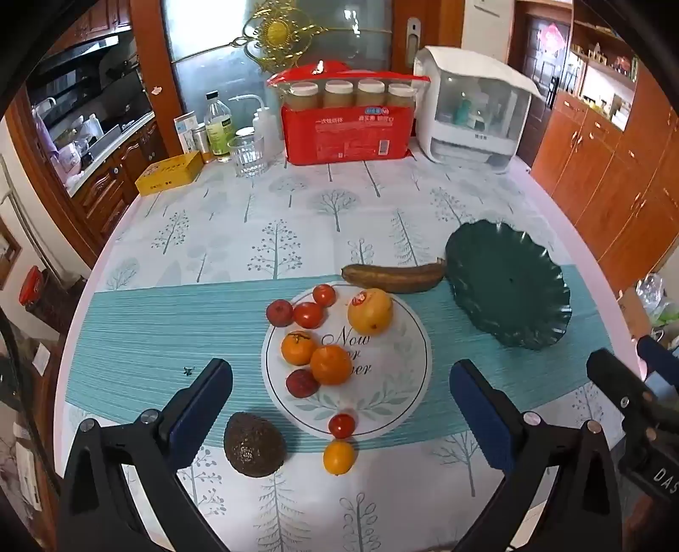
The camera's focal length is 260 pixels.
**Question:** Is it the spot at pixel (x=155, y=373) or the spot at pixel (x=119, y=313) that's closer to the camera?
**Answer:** the spot at pixel (x=155, y=373)

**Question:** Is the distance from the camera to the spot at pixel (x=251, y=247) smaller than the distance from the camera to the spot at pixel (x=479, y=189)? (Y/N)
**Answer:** Y

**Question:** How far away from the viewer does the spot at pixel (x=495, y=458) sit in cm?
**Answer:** 6.0 cm

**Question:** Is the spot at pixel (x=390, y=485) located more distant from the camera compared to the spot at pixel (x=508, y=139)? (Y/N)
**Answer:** N

